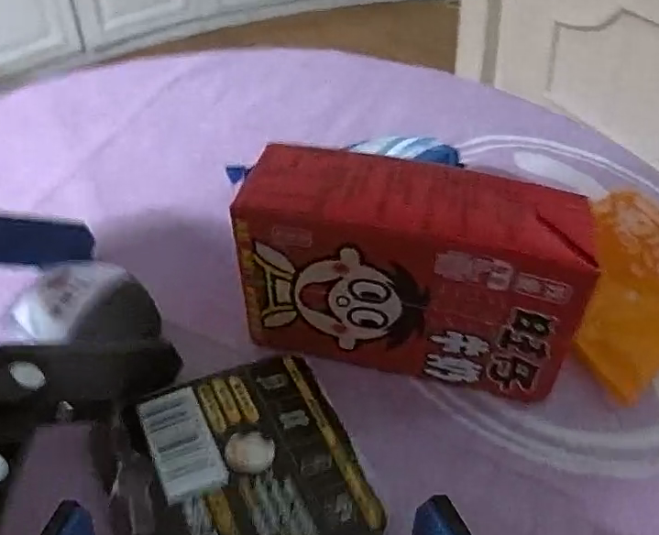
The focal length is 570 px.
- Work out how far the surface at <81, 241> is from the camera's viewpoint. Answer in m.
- 0.184 m
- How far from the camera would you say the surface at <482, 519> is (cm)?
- 12.1 cm
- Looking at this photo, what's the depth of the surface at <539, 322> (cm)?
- 13.0 cm
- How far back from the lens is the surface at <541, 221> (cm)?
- 12.9 cm
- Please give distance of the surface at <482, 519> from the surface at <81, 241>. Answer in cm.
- 15.4 cm
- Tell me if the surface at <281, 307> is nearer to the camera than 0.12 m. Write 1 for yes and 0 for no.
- 0
